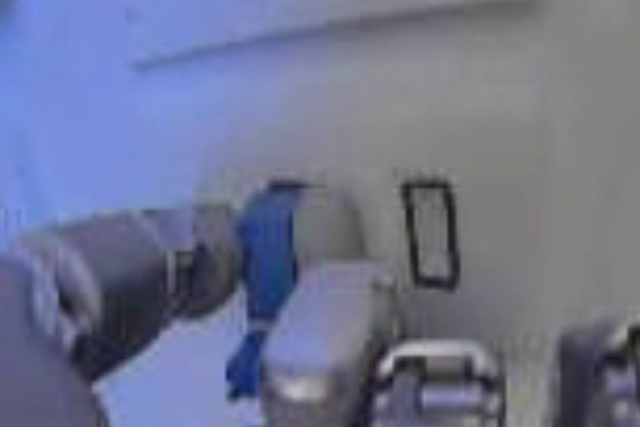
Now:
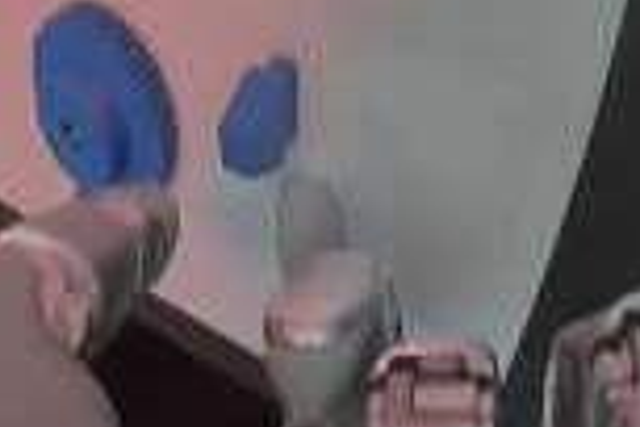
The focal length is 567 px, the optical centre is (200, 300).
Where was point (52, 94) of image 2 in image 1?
out of view
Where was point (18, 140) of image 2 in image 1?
out of view
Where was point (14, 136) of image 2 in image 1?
out of view
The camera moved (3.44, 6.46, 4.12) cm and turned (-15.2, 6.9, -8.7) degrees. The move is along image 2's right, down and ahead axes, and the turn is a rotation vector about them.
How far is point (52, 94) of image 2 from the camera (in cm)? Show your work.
In image 1: out of view, so can't triangulate
Estimated depth ≈ 18.2 cm
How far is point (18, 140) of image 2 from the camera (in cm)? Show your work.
In image 1: out of view, so can't triangulate
Estimated depth ≈ 24.4 cm
